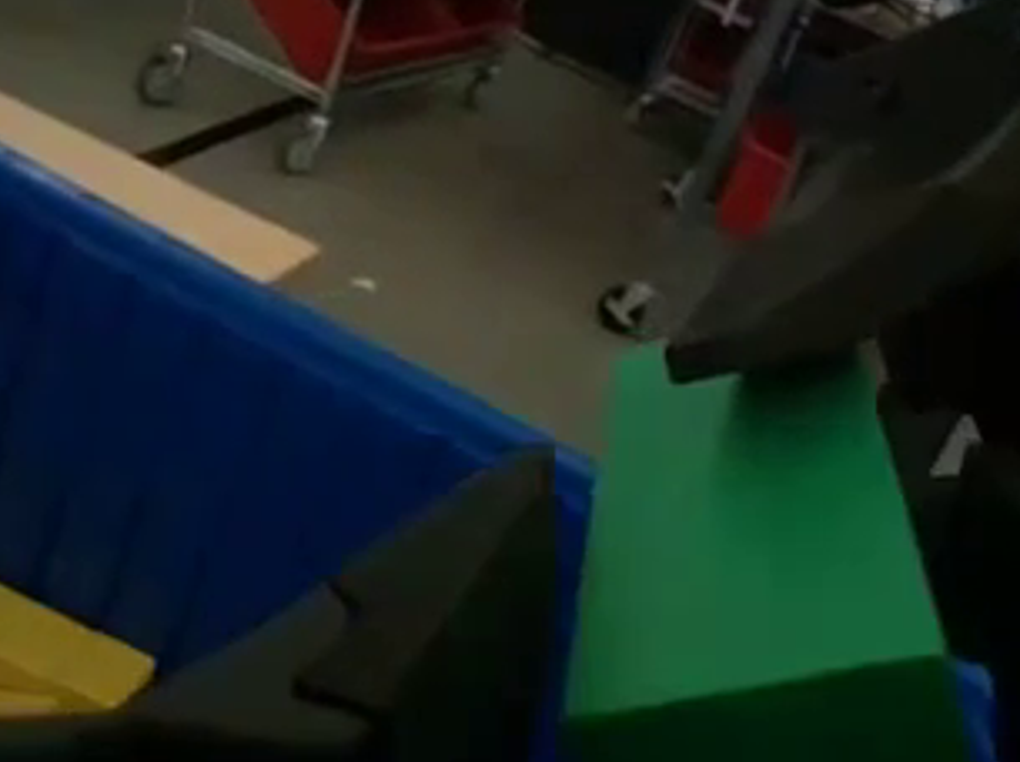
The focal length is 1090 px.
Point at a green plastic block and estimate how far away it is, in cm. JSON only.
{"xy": [744, 579], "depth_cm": 9.8}
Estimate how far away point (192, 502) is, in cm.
42.0
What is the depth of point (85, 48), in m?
2.683
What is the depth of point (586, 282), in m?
2.738
